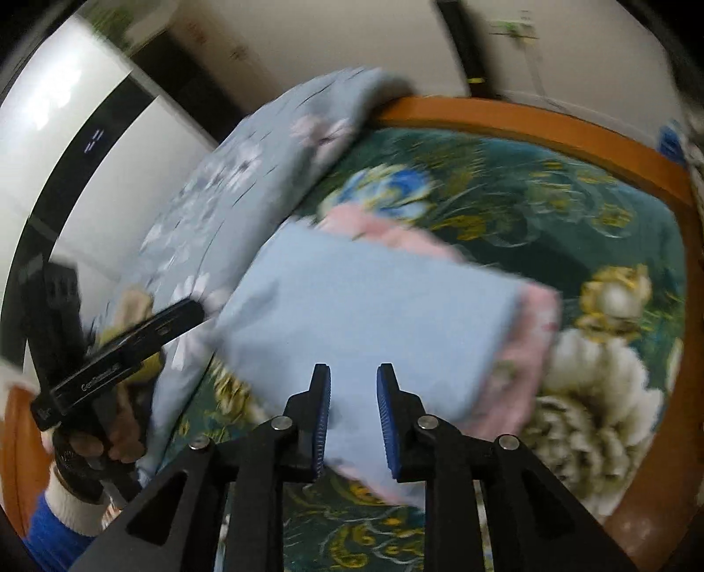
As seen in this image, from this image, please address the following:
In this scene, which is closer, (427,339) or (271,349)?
(427,339)

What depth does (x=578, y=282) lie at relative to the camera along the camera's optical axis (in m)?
0.210

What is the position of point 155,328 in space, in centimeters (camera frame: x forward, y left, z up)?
(16.4, 14.5, -2.3)

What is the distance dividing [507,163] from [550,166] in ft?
0.226

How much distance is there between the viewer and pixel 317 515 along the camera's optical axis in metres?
0.235

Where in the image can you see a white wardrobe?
(57, 132)

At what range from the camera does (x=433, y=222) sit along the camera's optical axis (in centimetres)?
33.4

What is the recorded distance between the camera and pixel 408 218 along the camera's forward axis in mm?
357

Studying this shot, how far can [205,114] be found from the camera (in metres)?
2.294

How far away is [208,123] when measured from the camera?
2.366 metres

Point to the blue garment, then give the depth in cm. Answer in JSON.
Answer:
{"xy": [365, 317], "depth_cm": 21.3}

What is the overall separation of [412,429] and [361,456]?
118 mm

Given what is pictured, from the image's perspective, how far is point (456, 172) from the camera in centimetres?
35.2

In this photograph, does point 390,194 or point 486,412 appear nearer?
point 486,412

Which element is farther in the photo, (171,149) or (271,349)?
(171,149)

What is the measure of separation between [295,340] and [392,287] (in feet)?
0.336

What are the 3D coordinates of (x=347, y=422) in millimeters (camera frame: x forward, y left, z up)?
(186, 1, -93)

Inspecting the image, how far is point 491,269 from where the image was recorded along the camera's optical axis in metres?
0.270

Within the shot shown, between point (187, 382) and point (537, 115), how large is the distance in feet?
2.717

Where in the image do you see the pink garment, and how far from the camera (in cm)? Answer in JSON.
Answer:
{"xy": [528, 352], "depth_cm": 17.0}
